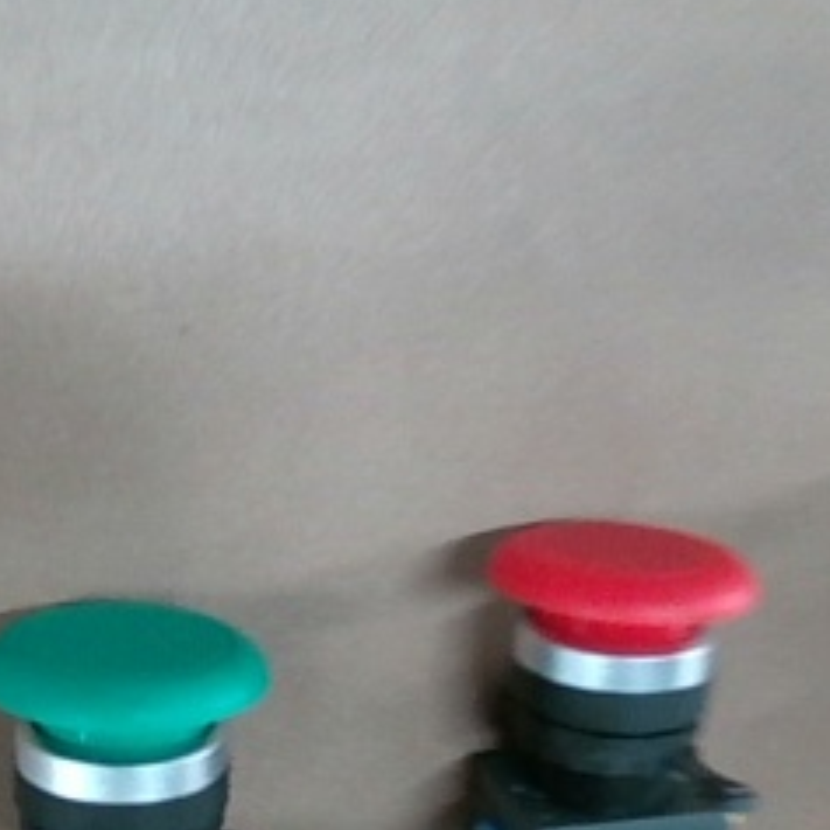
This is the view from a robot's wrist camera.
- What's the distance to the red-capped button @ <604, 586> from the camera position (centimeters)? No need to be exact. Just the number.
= 18
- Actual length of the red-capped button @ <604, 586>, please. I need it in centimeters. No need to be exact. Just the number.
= 4
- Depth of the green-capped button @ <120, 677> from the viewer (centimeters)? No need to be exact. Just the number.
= 17
